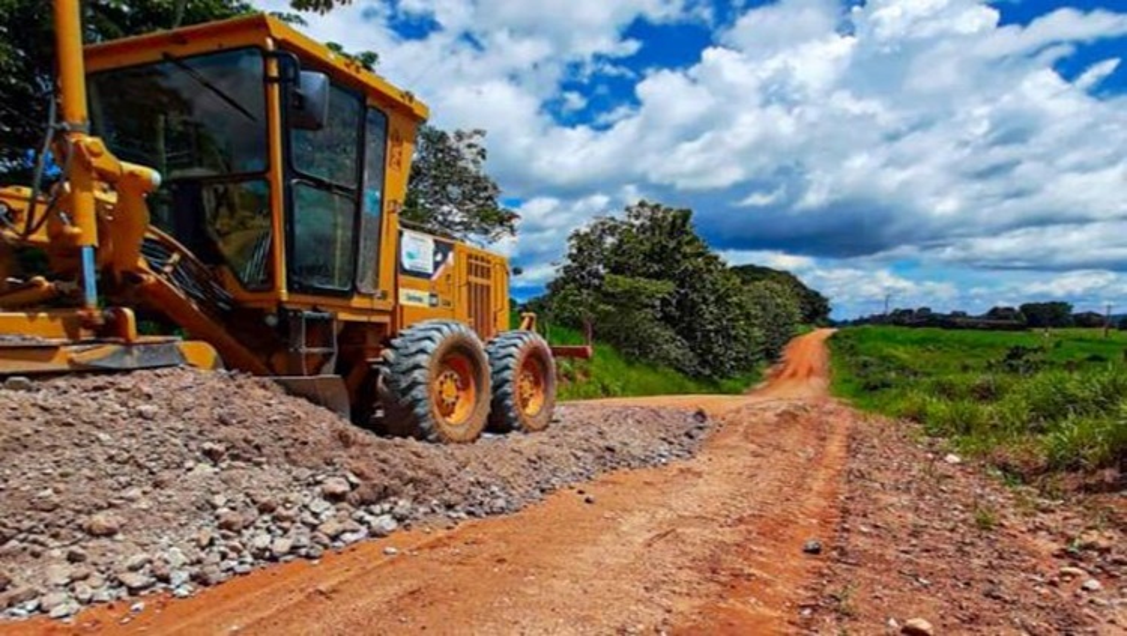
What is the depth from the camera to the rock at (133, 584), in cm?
344.5
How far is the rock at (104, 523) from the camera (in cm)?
366.6
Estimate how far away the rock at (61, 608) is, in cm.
322.3
